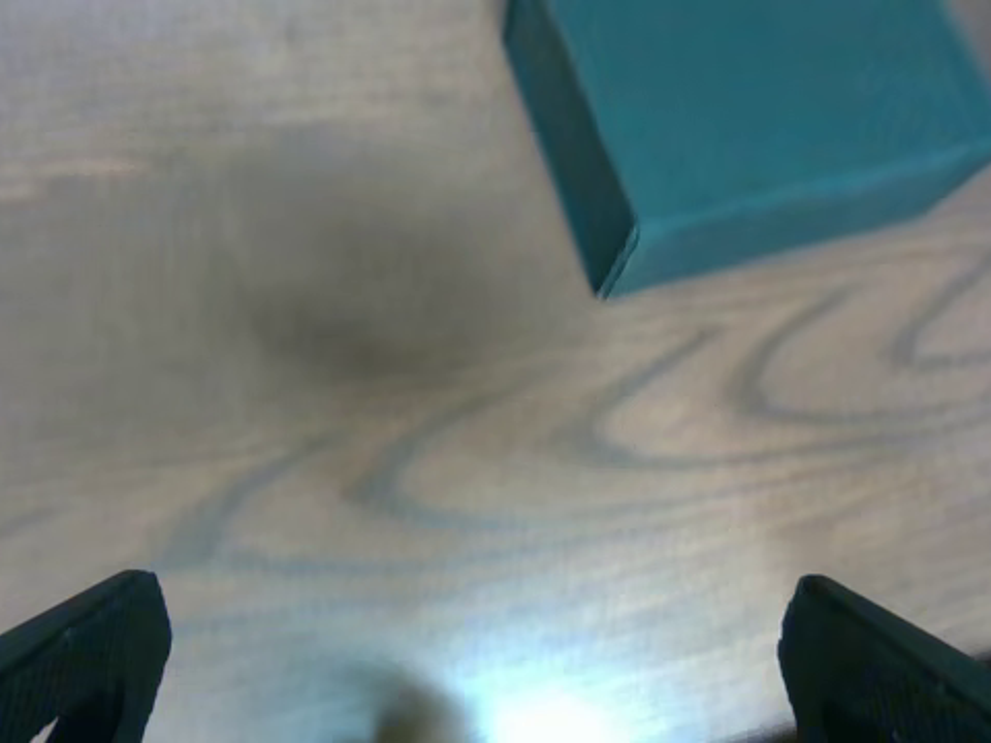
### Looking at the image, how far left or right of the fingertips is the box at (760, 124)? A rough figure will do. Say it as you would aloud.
right: one hundred thirty-seven millimetres

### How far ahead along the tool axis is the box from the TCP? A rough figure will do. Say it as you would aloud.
two hundred sixty-two millimetres

